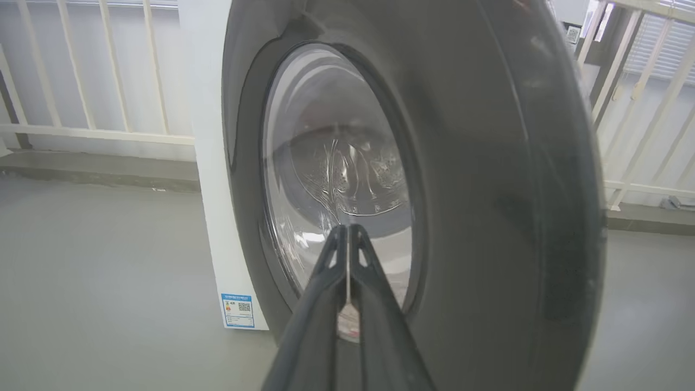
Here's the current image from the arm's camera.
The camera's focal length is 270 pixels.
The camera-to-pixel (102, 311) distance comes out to 665mm.
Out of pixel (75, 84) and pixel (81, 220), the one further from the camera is pixel (75, 84).
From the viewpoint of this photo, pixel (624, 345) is 737mm away.
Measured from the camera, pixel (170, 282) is 788mm away.
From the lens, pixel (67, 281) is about 737mm away.
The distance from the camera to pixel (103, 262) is 829mm.
